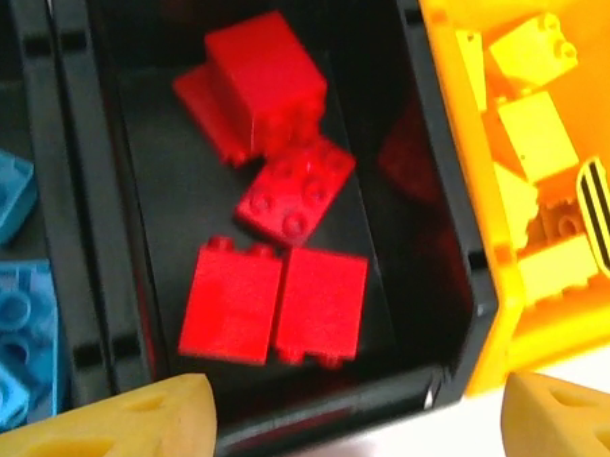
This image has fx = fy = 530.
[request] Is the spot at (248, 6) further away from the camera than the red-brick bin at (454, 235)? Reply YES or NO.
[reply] YES.
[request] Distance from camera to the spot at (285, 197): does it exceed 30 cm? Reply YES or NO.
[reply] NO.
